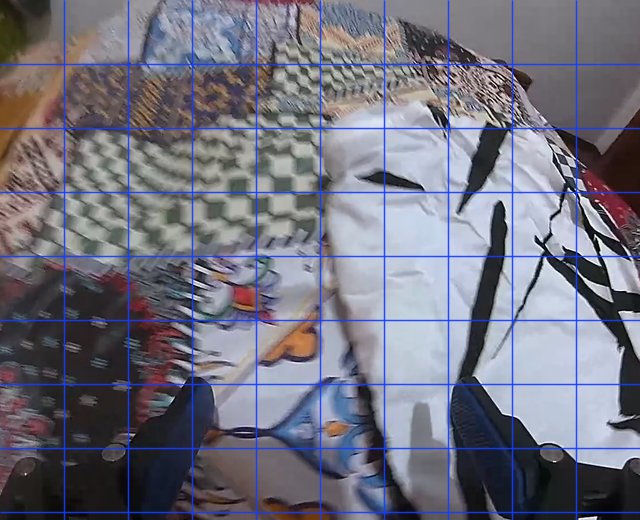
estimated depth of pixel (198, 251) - 19 centimeters
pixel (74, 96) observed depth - 30 centimeters
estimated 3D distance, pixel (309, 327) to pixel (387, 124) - 11 centimeters
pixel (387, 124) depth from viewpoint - 17 centimeters
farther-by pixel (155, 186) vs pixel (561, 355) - 13 centimeters
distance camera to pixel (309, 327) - 17 centimeters
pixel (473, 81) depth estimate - 47 centimeters
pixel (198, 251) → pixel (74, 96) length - 30 centimeters
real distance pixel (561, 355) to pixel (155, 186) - 34 centimeters
